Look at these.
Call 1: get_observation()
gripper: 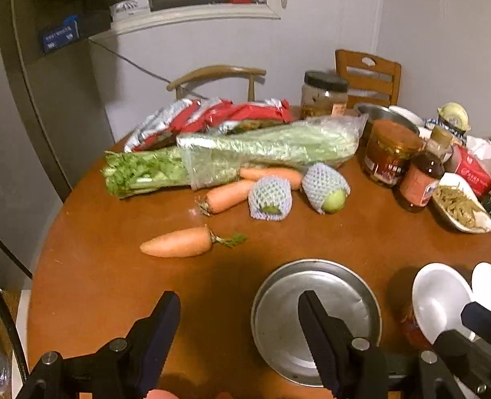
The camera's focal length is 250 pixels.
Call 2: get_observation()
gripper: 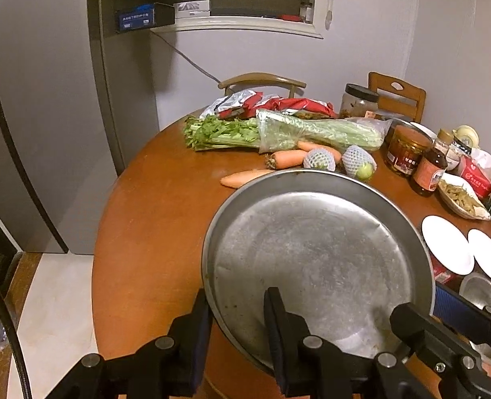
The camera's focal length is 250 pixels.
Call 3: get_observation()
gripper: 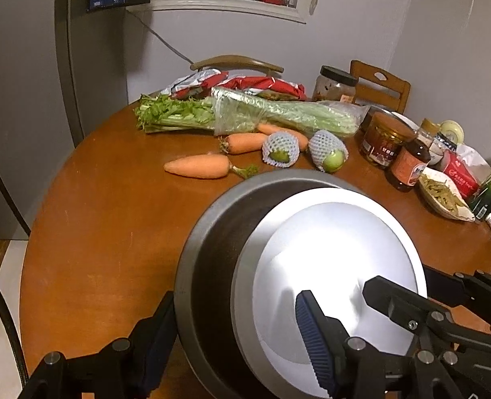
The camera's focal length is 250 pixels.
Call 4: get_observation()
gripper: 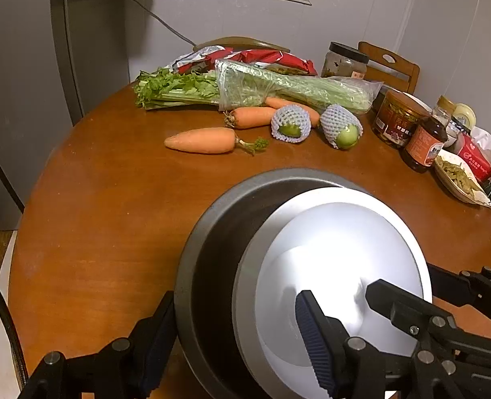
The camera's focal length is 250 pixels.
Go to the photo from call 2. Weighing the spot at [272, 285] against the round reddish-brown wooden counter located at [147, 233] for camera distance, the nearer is the spot at [272, 285].
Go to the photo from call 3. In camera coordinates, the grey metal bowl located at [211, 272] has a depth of 11.5 cm.
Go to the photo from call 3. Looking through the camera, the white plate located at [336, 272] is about 14.4 cm away.
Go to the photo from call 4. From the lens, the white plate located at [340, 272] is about 14.2 cm away.
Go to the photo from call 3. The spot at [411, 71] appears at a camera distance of 104.6 cm.
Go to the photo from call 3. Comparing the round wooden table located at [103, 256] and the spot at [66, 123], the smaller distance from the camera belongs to the round wooden table located at [103, 256].
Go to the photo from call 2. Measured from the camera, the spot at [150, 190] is 38.0 cm away.
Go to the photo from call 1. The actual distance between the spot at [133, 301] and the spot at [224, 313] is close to 10.5 cm.
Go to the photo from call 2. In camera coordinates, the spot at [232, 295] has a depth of 11.9 cm.
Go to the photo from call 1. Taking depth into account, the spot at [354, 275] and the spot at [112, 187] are 33.1 cm apart.
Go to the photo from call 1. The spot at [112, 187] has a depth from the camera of 31.2 cm.
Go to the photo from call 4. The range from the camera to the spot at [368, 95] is 38.5 cm.
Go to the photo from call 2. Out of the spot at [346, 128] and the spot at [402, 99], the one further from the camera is the spot at [402, 99].
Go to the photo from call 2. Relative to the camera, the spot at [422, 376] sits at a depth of 17.0 cm.
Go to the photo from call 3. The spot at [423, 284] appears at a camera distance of 11.0 cm.
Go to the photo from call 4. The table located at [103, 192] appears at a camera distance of 24.5 cm.
